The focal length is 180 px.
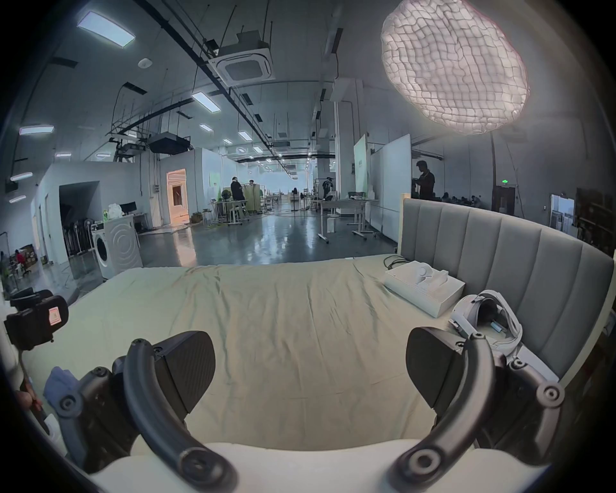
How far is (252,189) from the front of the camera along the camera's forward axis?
6.287 metres

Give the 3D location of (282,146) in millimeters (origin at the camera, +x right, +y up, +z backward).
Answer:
(-1048, 4116, -6727)

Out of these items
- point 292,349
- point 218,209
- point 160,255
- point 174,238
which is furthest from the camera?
point 218,209

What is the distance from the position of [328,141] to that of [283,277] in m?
7.226

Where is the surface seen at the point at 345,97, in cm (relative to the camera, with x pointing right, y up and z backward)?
(129.1, 512.5, -482.7)

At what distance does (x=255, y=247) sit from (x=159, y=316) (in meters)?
2.656

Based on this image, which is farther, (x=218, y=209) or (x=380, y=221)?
(x=218, y=209)

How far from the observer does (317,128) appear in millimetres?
6430

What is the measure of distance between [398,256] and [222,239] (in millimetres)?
3672

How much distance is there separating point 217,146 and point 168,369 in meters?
8.598

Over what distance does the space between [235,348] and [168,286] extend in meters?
0.587

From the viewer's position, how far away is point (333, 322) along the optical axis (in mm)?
534

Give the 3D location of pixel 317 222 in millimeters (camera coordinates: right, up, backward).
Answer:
(275, 654, -4976)

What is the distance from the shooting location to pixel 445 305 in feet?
1.596

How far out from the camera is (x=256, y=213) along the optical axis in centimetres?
651.9

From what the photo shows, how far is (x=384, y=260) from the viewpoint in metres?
1.002

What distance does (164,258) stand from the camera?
2.697 meters

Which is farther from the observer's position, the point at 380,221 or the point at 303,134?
the point at 303,134

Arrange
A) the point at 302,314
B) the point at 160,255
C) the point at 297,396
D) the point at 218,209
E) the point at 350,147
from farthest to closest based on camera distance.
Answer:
1. the point at 218,209
2. the point at 350,147
3. the point at 160,255
4. the point at 302,314
5. the point at 297,396

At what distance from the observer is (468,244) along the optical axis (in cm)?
52.7

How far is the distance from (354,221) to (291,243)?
93.20 inches

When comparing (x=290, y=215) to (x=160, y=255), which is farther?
(x=290, y=215)

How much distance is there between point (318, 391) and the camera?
1.011ft
